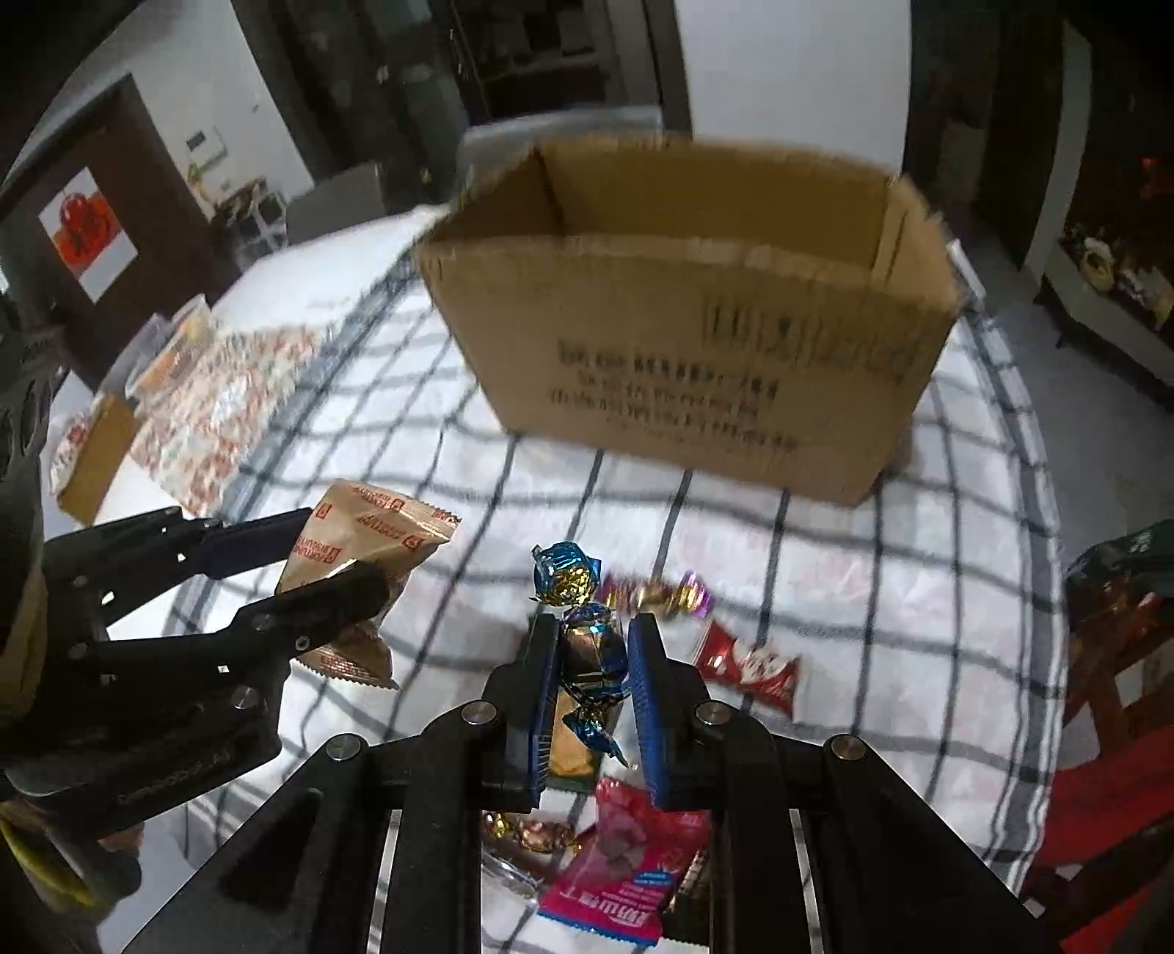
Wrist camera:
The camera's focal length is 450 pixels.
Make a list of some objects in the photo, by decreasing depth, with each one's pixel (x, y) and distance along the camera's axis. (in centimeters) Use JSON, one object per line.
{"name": "grey chair", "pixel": [356, 195], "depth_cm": 63.3}
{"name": "grey chair", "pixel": [483, 150], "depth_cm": 54.6}
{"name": "purple gold wrapped candy", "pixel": [629, 596], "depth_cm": 22.2}
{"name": "red candy packet", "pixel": [771, 678], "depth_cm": 18.6}
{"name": "gold wrapped candy", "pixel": [538, 836], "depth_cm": 16.6}
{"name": "pink snack packet", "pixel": [617, 887], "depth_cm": 14.6}
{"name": "cardboard box", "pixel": [773, 316], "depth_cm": 14.3}

